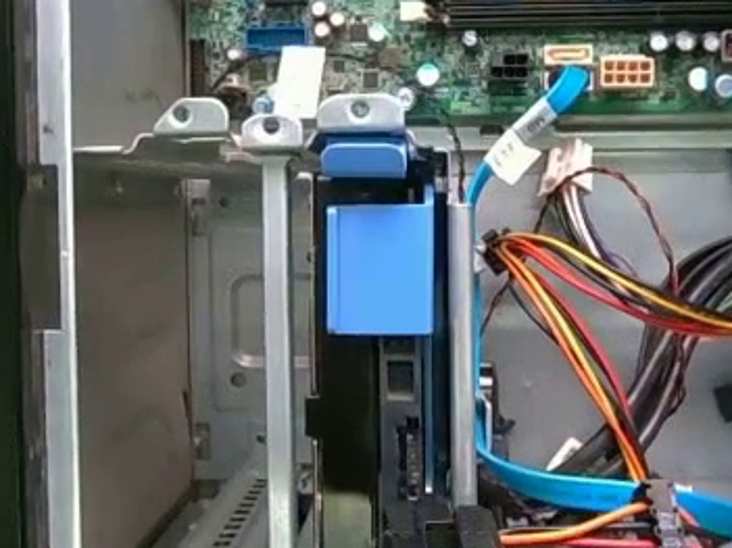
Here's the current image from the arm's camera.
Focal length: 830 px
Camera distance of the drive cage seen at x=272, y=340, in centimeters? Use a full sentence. The drive cage seen at x=272, y=340 is at a depth of 17.2 cm.
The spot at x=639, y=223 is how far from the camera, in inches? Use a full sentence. From where the picture was taken, the spot at x=639, y=223 is about 12.2 in away.
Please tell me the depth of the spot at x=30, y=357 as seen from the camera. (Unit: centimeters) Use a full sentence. From where the picture was taken, the spot at x=30, y=357 is about 16.0 cm away.
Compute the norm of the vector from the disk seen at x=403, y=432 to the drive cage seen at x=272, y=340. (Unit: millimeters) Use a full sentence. The distance of the disk seen at x=403, y=432 from the drive cage seen at x=272, y=340 is about 33 mm.
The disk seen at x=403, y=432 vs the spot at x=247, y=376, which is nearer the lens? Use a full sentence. Between the disk seen at x=403, y=432 and the spot at x=247, y=376, the one that comes first in depth is the disk seen at x=403, y=432.
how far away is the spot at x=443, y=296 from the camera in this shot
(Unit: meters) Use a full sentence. The camera sees the spot at x=443, y=296 at a depth of 0.177 m.
